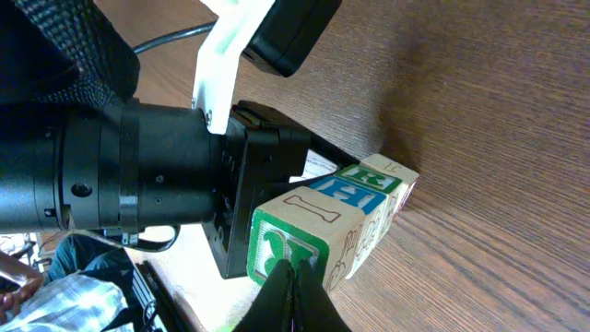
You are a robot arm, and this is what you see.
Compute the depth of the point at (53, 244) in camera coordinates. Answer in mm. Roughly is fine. 1853 mm
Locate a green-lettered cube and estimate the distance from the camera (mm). (304, 221), 98 mm
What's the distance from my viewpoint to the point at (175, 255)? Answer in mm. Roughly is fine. 448 mm
